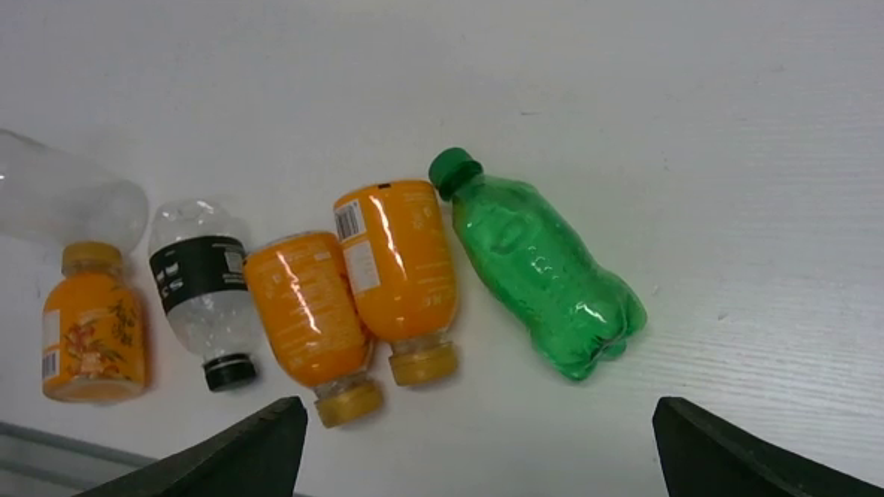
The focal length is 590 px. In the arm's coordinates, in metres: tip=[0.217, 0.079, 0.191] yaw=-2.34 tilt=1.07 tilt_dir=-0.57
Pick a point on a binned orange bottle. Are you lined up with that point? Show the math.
Binned orange bottle: pixel (390, 226)
Where the gripper would land if it went straight down: (605, 422)
Error right in the picture ~ -0.104 m
Error up in the picture ~ 0.111 m
Picture right, in the arm's axes = (cos(yaw), sin(yaw)) = (cos(-2.34), sin(-2.34)) = (-0.696, -0.718)
Picture up, in the arm's axes = (-sin(yaw), cos(yaw)) = (0.718, -0.696)
Move = error right * picture right + error up * picture up = -0.104 * (-0.696, -0.718) + 0.111 * (0.718, -0.696) = (0.152, -0.003) m
Target = tip + move = (0.217, 0.079) + (0.152, -0.003) = (0.369, 0.076) m
Distance to move = sqrt(0.152**2 + (-0.003)**2) = 0.152 m
Lined up (within 0.02 m)? 0.152 >= 0.02, so no
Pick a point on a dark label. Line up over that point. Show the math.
Dark label: pixel (197, 266)
Where the gripper would land if it went straight down: (605, 422)
Error right in the picture ~ -0.260 m
Error up in the picture ~ 0.107 m
Picture right, in the arm's axes = (cos(yaw), sin(yaw)) = (cos(-2.34), sin(-2.34)) = (-0.696, -0.718)
Picture up, in the arm's axes = (-sin(yaw), cos(yaw)) = (0.718, -0.696)
Move = error right * picture right + error up * picture up = -0.260 * (-0.696, -0.718) + 0.107 * (0.718, -0.696) = (0.258, 0.112) m
Target = tip + move = (0.217, 0.079) + (0.258, 0.112) = (0.475, 0.191) m
Distance to move = sqrt(0.258**2 + 0.112**2) = 0.281 m
Already lined up (within 0.02 m)? 0.281 >= 0.02, so no
